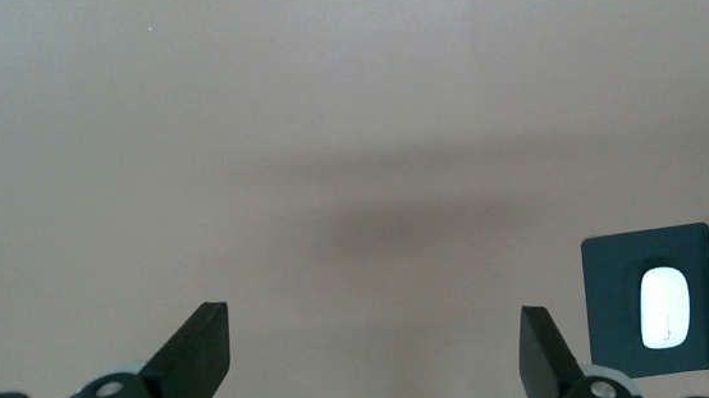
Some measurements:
I need the width of the white mouse at <663, 291>. Give it in cm. Answer in a sentence. -> It measures about 6.1cm.
Guess how far the white mouse at <663, 291> is from the lens. Give it in cm. Tell me briefly. -> 62.3cm, roughly.
